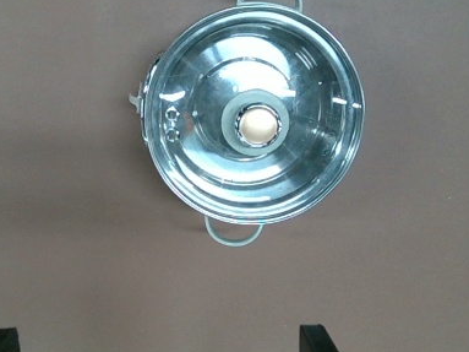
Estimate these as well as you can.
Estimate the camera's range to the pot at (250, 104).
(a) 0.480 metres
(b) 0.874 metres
a
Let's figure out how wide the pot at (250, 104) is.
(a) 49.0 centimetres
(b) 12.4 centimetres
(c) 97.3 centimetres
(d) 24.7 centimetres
d
